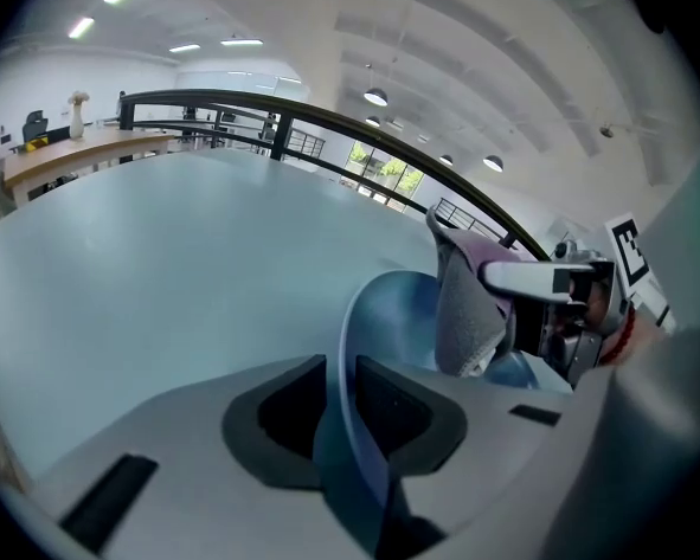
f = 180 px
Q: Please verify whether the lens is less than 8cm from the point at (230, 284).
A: No.
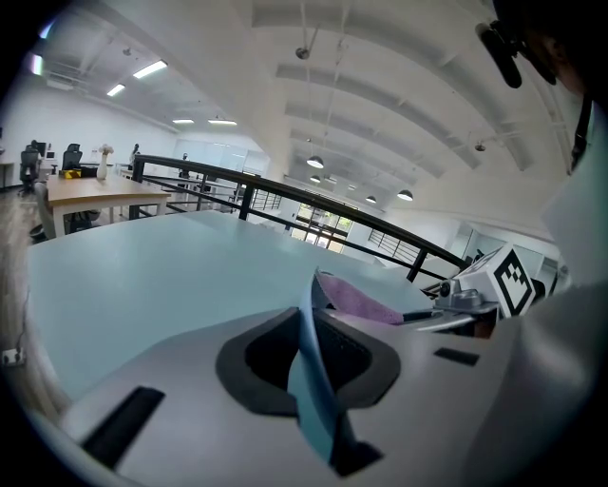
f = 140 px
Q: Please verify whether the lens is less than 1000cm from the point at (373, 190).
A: Yes.
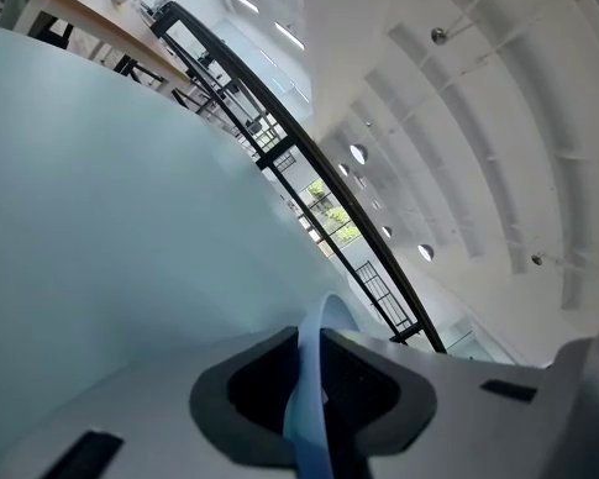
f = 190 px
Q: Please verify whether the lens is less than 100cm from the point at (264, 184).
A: Yes.
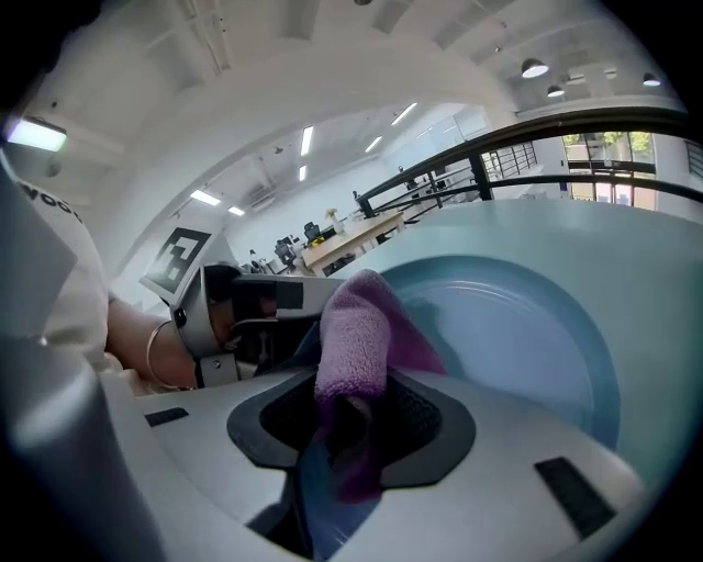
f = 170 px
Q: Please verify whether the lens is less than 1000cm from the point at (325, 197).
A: Yes.
